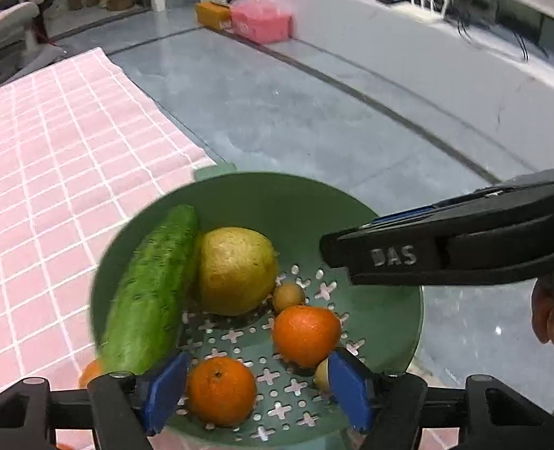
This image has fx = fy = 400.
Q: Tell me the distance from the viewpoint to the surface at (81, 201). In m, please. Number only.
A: 0.39
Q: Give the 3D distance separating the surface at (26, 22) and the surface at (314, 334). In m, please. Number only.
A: 2.13
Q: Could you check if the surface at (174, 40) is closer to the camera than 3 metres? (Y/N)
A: Y
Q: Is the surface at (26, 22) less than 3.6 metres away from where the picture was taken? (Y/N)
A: Y
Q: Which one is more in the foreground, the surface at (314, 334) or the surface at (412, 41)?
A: surface at (314, 334)
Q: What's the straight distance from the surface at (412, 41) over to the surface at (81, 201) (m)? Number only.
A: 1.36
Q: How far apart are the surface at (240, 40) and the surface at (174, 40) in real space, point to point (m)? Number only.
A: 0.37
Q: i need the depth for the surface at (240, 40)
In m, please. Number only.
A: 1.86
